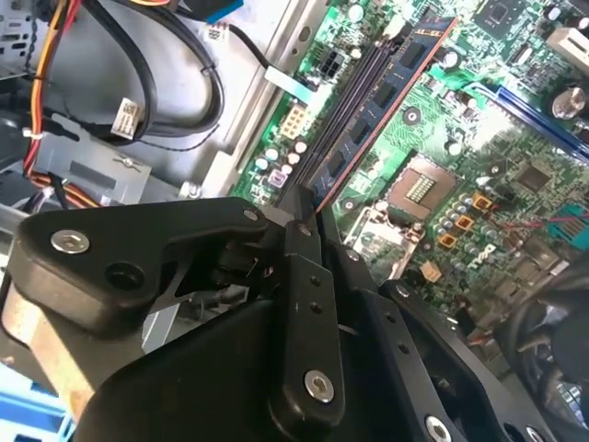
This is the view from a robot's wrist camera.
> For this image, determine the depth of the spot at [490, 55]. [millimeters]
roughly 219 mm
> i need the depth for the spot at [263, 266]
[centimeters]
roughly 11.2 cm
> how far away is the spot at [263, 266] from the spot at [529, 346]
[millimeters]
roughly 218 mm
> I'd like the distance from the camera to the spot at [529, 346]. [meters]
roughly 0.237 m
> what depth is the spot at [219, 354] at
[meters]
roughly 0.068 m
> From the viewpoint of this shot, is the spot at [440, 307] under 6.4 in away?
no
